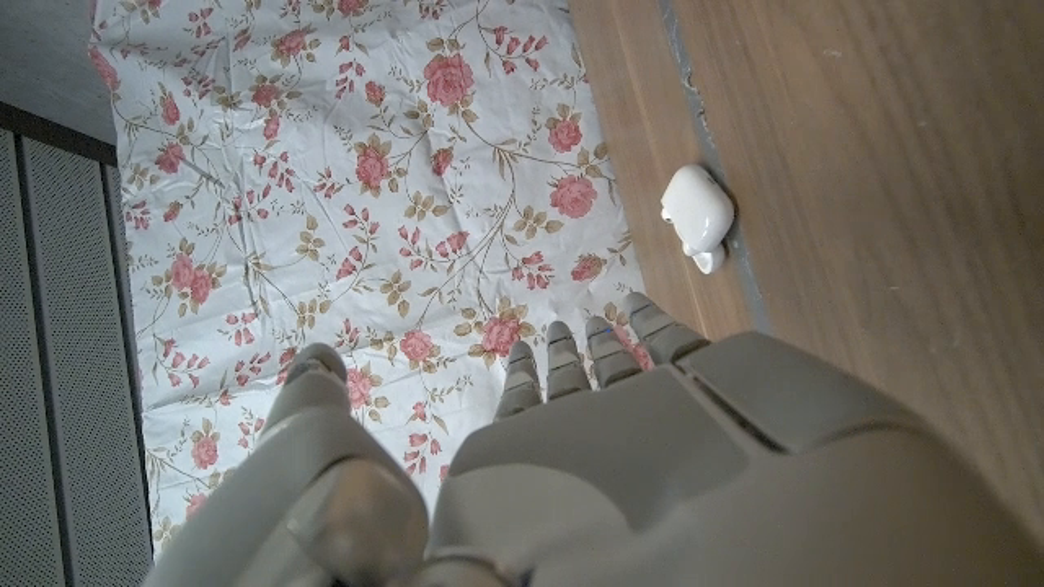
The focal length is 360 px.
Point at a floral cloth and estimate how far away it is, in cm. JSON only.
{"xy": [371, 203], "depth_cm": 58.7}
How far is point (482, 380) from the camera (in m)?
0.52
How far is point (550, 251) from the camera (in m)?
0.52
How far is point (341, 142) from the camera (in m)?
0.60
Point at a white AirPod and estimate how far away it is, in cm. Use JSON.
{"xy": [697, 211], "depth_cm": 23.3}
